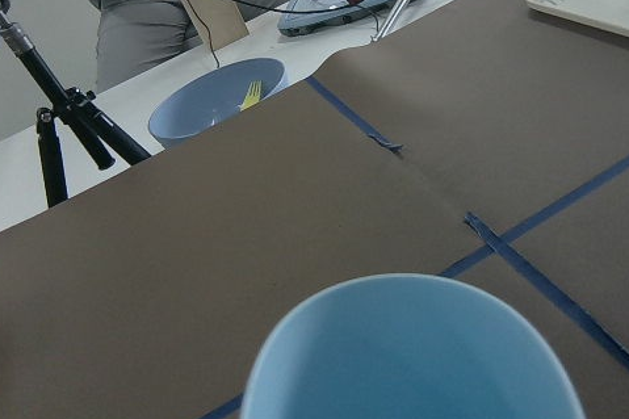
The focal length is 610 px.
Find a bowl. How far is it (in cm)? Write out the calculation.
Position in the image: (209, 99)
Opposite edges: (150, 129), (282, 63)
Size in pixels = sqrt((282 - 150)^2 + (129 - 63)^2) = 148 px
True size ≈ 19.3 cm
Distance = focal length * true size / size in pixels = 610 * 19.3 / 148 = 79.5 cm
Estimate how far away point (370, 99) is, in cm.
64.1
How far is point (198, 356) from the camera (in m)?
0.42
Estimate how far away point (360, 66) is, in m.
0.72
